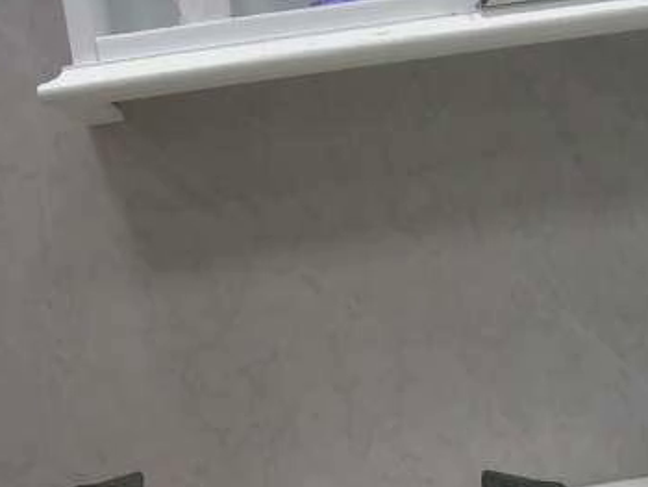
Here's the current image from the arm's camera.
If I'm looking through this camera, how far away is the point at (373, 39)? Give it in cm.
48.3
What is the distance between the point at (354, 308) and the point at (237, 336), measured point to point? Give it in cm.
10.1
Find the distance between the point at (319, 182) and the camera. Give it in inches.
24.0
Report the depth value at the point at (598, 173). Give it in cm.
62.9
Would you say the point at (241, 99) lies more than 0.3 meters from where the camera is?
Yep
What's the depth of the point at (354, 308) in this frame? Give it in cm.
61.7
